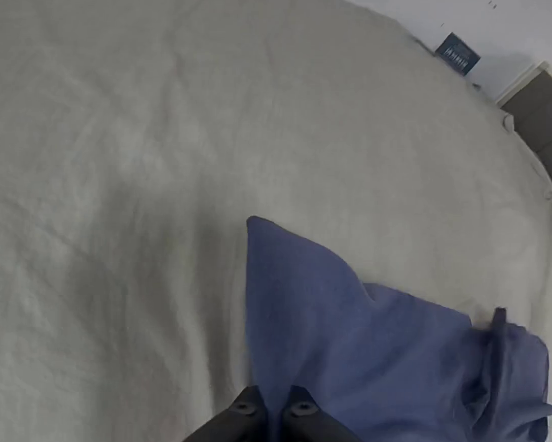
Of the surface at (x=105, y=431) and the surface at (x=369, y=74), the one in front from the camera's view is the surface at (x=105, y=431).
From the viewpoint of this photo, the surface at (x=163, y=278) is 15.3 centimeters away.
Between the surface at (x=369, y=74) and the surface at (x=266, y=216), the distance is 33.9 centimeters.
